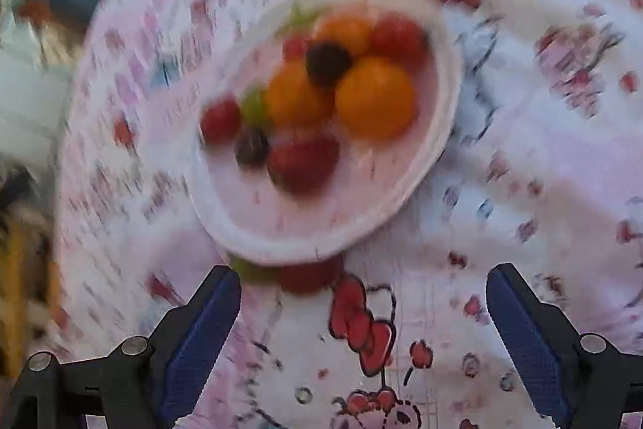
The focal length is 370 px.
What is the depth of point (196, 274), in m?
0.23
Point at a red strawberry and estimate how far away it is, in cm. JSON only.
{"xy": [222, 116], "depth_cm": 24.5}
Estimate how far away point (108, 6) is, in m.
0.39
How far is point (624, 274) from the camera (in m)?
0.12
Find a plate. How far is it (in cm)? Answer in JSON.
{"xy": [265, 225], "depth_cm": 21.8}
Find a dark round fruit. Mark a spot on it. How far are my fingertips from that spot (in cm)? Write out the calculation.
Where the fingertips would meet: at (365, 273), depth ≈ 12.9 cm
Dark round fruit: at (325, 59), depth ≈ 19.6 cm
Forward = object depth - fingertip depth = 19.6 - 12.9 = 6.7 cm
Right of the fingertips ≈ -2.1 cm
Down from the fingertips ≈ -9.7 cm
Total distance = sqrt(forward^2 + right^2 + down^2) = sqrt(6.7^2 + (-2.1)^2 + (-9.7)^2) = 12.0 cm
